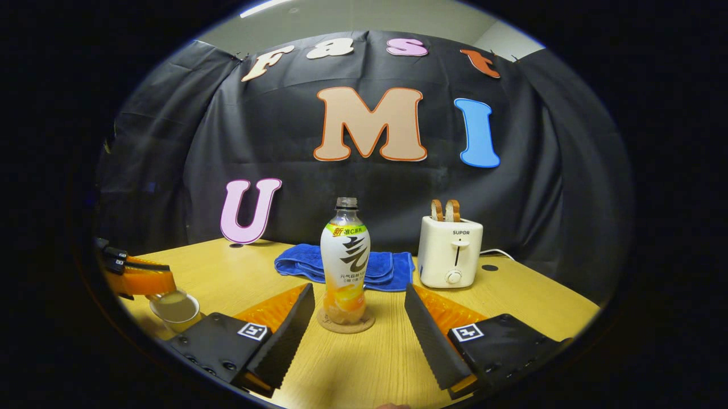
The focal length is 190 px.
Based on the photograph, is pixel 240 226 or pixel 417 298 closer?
pixel 417 298

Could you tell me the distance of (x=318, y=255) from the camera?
0.47 m

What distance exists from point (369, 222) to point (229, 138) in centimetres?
74.0

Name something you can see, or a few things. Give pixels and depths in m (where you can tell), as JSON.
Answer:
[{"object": "water bottle", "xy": [345, 261]}, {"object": "teacup", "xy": [176, 309]}, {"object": "toaster", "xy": [450, 252], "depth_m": 0.321}]

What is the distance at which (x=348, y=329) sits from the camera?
0.618ft

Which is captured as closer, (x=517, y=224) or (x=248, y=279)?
(x=248, y=279)

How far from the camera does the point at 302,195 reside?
0.61 meters

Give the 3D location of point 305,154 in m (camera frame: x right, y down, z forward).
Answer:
(-0.206, -0.212, 0.581)

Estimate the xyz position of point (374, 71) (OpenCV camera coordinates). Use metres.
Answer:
(0.036, -0.610, 0.519)

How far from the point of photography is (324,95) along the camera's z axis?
1.766 feet

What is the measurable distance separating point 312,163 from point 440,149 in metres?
0.43

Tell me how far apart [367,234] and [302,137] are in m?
0.53

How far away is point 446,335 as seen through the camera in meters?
0.07

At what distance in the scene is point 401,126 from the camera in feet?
1.75

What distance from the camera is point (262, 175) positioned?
0.61 meters

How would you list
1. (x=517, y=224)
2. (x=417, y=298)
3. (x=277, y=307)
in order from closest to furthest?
1. (x=277, y=307)
2. (x=417, y=298)
3. (x=517, y=224)

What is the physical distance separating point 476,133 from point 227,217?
1.01m

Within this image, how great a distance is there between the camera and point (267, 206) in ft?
1.97
